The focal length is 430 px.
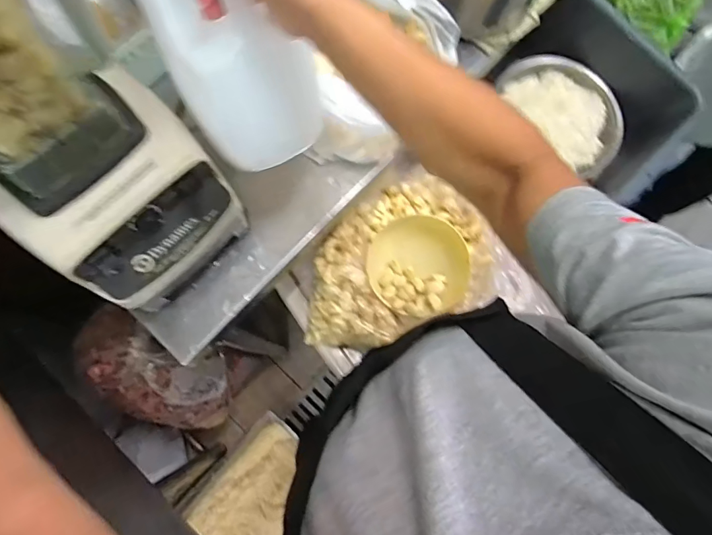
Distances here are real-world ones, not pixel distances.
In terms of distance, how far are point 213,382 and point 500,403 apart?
0.69m

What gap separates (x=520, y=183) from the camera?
1.083ft

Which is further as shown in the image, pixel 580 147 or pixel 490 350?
pixel 580 147

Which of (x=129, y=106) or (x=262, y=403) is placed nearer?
(x=129, y=106)

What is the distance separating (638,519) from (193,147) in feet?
1.45

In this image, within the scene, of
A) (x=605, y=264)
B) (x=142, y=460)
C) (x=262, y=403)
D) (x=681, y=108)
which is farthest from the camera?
(x=262, y=403)

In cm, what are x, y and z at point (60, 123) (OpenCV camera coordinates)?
(-24.6, -12.0, 35.7)

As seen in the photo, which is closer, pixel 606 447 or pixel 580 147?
pixel 606 447

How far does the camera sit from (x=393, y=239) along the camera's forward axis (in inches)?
26.58

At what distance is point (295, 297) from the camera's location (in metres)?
0.76

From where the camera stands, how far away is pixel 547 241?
11.29 inches

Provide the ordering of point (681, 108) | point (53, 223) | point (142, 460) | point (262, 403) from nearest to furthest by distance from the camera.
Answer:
point (53, 223) → point (681, 108) → point (142, 460) → point (262, 403)

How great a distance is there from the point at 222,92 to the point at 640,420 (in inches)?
15.22

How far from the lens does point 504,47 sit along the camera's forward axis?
67.2cm

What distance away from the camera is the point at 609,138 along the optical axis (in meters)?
0.84

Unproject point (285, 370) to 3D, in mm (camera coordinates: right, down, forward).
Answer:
(-225, 326, 1371)

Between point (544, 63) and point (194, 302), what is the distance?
804 mm

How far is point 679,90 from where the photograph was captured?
745 mm

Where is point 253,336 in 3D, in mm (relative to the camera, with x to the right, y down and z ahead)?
(-321, 216, 1341)

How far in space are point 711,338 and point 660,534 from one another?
85 mm

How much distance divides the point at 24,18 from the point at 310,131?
10.10 inches

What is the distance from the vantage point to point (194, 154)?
433mm

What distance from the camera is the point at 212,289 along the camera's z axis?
55.1 centimetres
